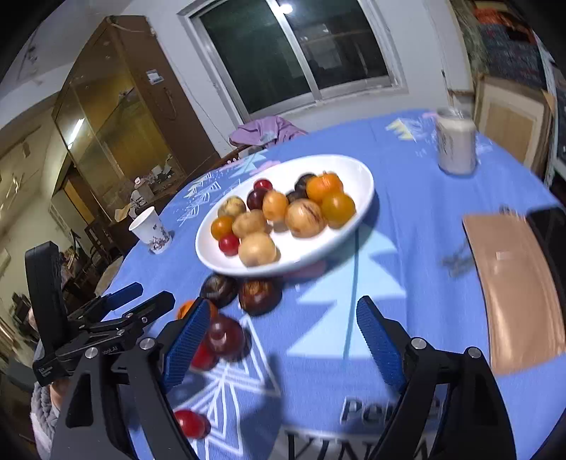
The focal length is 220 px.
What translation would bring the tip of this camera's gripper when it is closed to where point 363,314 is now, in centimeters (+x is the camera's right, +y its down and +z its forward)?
(4.1, 0.2, -2.3)

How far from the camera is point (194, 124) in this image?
1.255 meters

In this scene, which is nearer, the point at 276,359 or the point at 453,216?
the point at 276,359

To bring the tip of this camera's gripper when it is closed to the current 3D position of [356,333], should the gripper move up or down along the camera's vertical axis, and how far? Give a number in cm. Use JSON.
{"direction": "down", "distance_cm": 3.7}

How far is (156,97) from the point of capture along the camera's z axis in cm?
91.5

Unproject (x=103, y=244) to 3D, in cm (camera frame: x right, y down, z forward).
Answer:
(-166.3, 2.4, 149.7)

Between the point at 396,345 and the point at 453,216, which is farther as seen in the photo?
the point at 453,216

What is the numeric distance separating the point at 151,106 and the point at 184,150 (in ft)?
1.236

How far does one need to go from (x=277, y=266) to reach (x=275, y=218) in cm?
8.4

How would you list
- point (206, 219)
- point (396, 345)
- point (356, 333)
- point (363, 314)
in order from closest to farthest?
point (396, 345) → point (363, 314) → point (356, 333) → point (206, 219)

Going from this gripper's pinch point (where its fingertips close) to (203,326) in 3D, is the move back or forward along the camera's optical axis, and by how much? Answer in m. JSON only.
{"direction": "back", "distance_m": 0.025}

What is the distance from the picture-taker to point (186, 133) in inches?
46.87

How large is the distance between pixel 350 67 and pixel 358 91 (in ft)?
0.588

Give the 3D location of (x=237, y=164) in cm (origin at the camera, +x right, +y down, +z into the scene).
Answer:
(-14.0, -23.3, 61.7)

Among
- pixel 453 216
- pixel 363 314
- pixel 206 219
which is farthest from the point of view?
pixel 206 219

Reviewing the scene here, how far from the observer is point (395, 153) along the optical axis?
0.334m

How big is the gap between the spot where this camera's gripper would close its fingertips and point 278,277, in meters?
0.104

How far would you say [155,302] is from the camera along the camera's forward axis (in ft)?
0.529

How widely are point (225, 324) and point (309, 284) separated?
8.9cm

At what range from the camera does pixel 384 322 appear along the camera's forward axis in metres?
0.086

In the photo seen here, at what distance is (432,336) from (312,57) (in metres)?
1.530

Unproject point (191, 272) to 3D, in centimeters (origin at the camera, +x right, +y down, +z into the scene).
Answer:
(-13.9, 4.7, 30.7)

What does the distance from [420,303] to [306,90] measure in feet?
4.914

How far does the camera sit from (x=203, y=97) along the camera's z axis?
1.192m

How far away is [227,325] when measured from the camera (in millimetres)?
173

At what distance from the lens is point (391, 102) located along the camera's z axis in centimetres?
101.9
